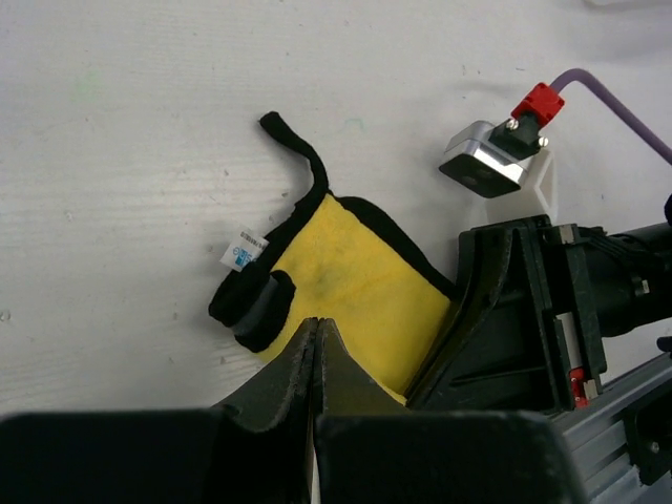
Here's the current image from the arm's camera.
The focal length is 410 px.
Of the spot at pixel (x=617, y=34) and the spot at pixel (x=397, y=128), the one sitting further away is the spot at pixel (x=617, y=34).
From the viewpoint of this photo, the spot at pixel (x=263, y=364) is 21 centimetres away.
Comparing the spot at pixel (x=460, y=123) and the spot at pixel (x=328, y=154), the more distant object is the spot at pixel (x=460, y=123).
Looking at the spot at pixel (x=307, y=133) and the spot at pixel (x=265, y=415), the one further back is the spot at pixel (x=307, y=133).
